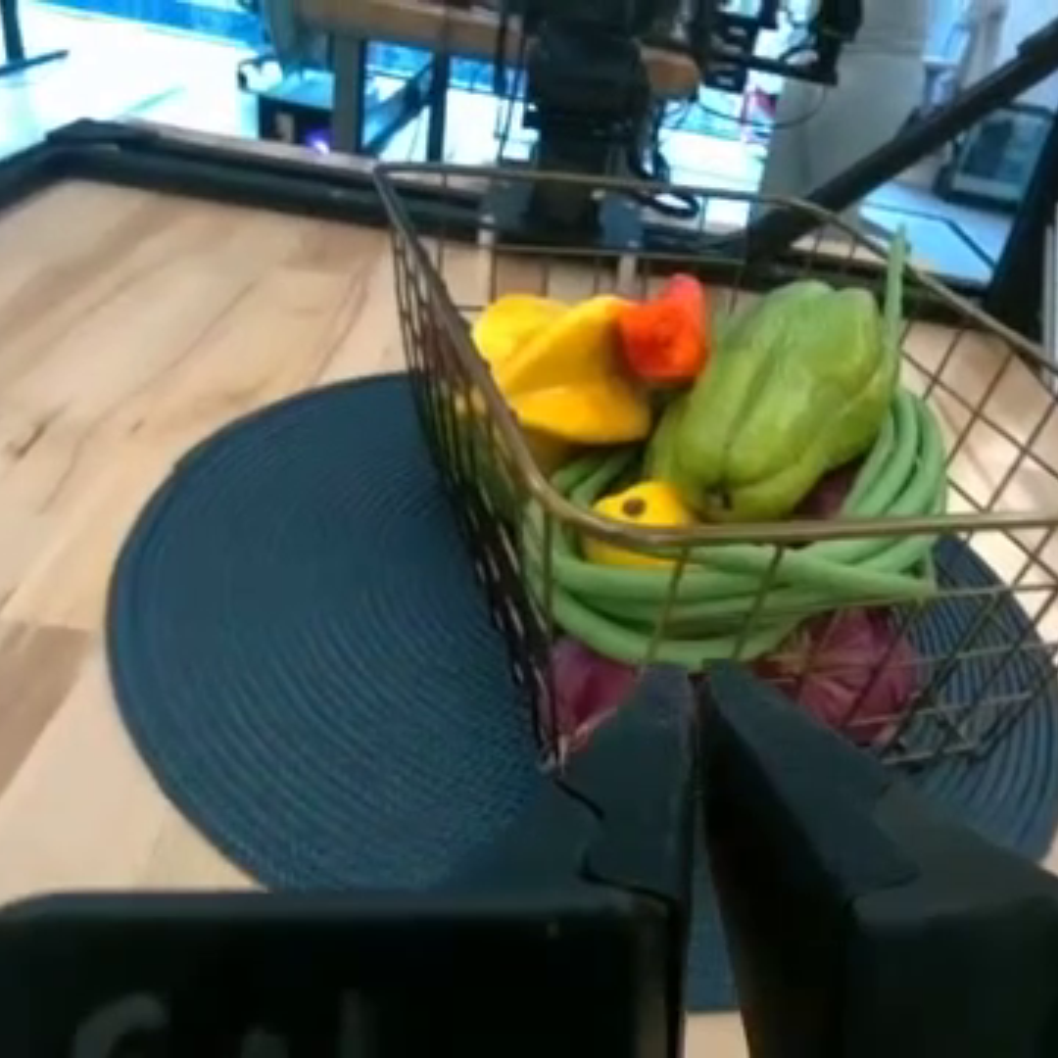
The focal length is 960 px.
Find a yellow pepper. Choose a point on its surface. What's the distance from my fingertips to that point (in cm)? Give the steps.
Where the fingertips would meet: pixel (690, 704), depth ≈ 11.0 cm
Yellow pepper: pixel (545, 339), depth ≈ 32.7 cm
Ahead = object depth - fingertip depth = 32.7 - 11.0 = 21.7 cm
Right of the fingertips ≈ -3.0 cm
Down from the fingertips ≈ -8.7 cm
Total distance = √(ahead² + right² + down²) = √(21.7² + (-3.0)² + (-8.7)²) = 23.6 cm
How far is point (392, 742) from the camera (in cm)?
30.7
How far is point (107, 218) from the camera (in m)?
0.64
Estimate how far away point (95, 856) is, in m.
0.26
